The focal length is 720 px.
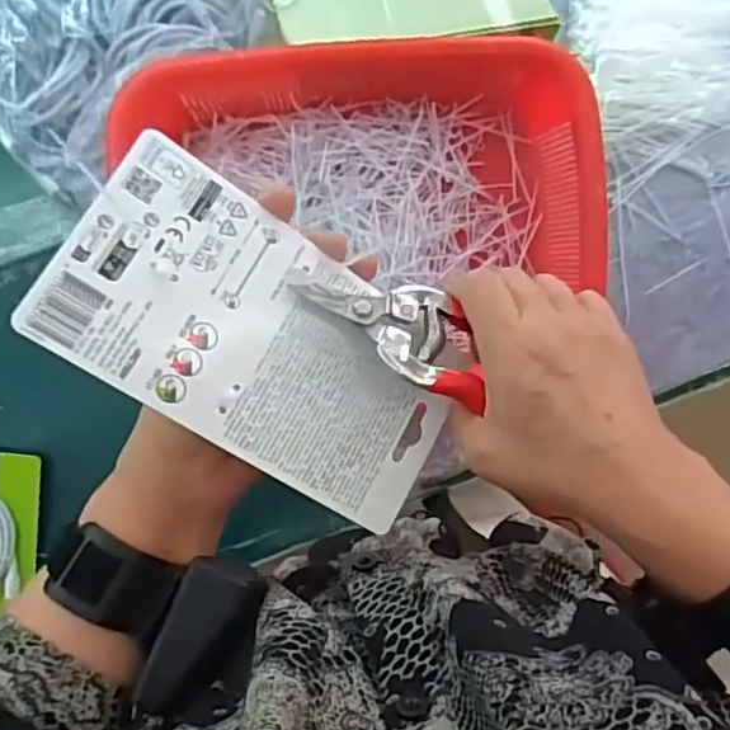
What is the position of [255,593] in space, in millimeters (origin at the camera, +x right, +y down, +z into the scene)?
(-47, 101, 314)

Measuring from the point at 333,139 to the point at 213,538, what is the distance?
33.1cm

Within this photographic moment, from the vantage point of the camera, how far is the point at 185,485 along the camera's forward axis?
0.325 meters

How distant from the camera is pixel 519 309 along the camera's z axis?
32.2 centimetres

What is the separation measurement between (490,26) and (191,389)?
0.343m

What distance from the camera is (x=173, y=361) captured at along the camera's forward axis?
30.3 cm

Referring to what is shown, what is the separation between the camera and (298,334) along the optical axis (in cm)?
32.7

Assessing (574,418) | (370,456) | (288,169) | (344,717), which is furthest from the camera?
(288,169)

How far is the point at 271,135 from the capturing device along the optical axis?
1.871 ft

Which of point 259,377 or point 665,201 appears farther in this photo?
point 665,201

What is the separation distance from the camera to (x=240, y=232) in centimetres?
32.1

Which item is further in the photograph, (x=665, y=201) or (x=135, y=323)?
(x=665, y=201)

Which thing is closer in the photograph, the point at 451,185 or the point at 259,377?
the point at 259,377

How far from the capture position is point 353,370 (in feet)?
1.101

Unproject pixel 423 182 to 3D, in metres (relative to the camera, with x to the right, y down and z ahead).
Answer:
(0.046, -0.141, 0.566)

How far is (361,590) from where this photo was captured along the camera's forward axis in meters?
0.322

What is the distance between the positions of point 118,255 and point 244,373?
68mm

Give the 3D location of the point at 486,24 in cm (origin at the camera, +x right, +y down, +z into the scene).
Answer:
(8.3, -22.9, 49.6)

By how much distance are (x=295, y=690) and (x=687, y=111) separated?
54.9 cm

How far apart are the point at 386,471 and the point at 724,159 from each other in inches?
17.62

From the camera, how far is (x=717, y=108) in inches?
23.07

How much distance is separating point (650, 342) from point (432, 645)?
16.28 inches

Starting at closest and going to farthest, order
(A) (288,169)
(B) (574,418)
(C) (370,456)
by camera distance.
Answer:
(B) (574,418) < (C) (370,456) < (A) (288,169)
